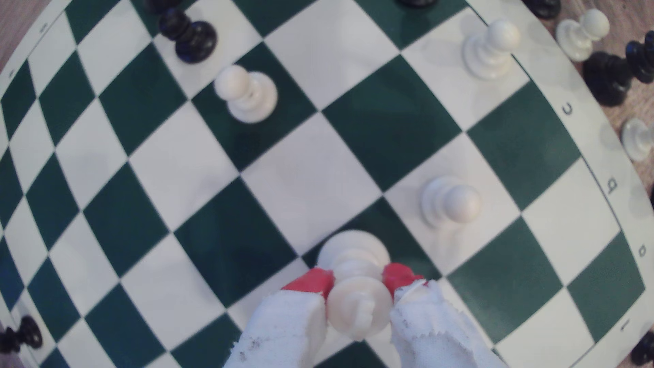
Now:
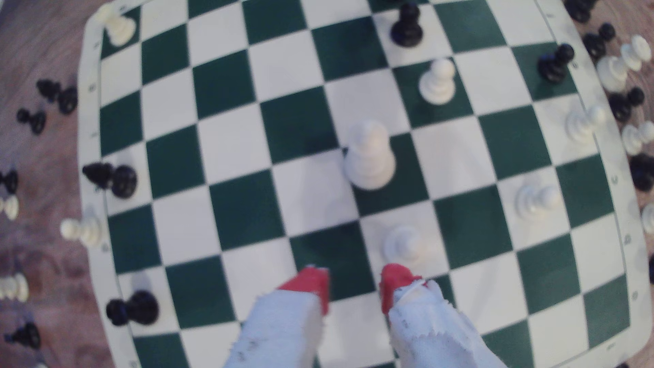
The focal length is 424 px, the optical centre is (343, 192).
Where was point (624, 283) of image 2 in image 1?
[623, 242]
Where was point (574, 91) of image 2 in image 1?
[463, 5]
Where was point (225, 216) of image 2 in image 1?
[111, 344]
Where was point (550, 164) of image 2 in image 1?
[458, 131]
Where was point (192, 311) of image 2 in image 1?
out of view
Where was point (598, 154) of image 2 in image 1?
[530, 82]
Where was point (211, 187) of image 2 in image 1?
[86, 318]
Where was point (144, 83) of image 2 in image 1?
[3, 226]
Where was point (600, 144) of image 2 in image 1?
[527, 66]
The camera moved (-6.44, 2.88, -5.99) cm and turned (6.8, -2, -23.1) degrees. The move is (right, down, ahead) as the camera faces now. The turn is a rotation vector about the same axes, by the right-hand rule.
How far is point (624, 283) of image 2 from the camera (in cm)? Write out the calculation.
Match in image 1: (623, 242)
Lens distortion: too large to triangulate
Depth by eye ≈ 18.9 cm
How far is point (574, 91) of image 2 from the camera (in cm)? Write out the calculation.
Match in image 1: (463, 5)
Lens distortion: too large to triangulate
Depth by eye ≈ 20.9 cm
